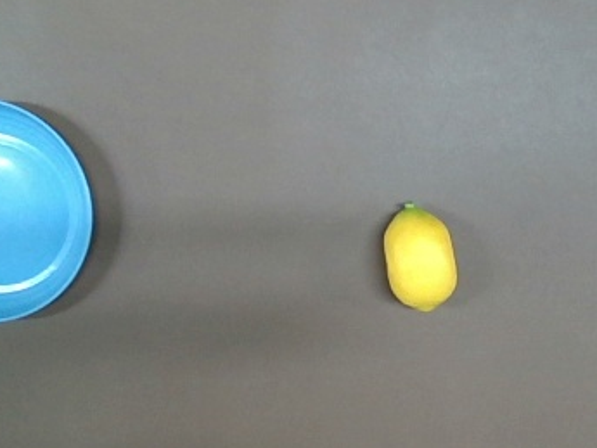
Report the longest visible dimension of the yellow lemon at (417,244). It's 0.091 m long.
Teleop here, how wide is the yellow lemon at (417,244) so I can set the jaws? About 0.057 m.
